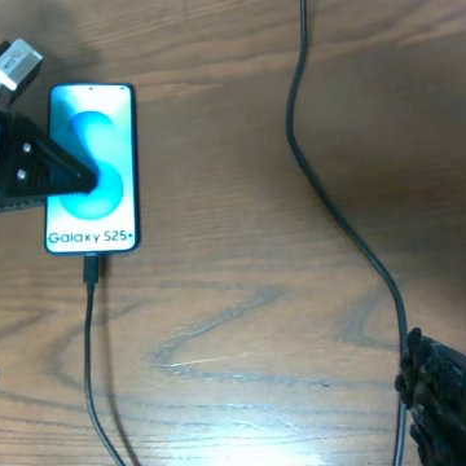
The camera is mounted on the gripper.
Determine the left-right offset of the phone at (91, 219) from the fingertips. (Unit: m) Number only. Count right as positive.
-0.074
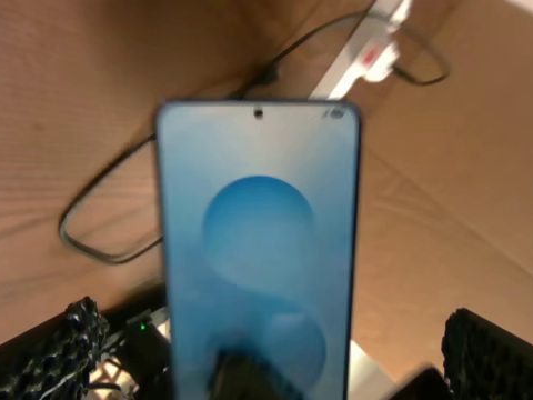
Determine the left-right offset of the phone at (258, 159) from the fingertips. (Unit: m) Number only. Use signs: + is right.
-0.005
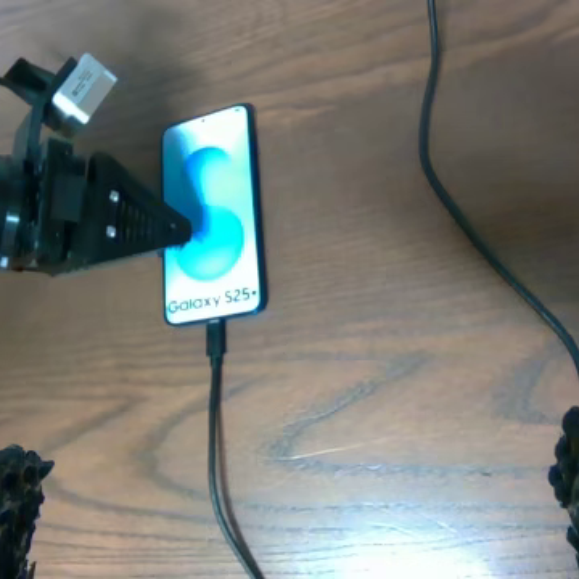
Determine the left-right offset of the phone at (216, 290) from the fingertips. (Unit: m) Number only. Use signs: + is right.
-0.044
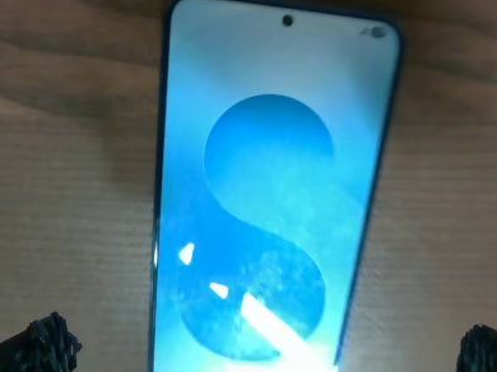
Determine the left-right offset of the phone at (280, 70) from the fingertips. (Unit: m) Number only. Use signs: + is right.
0.006
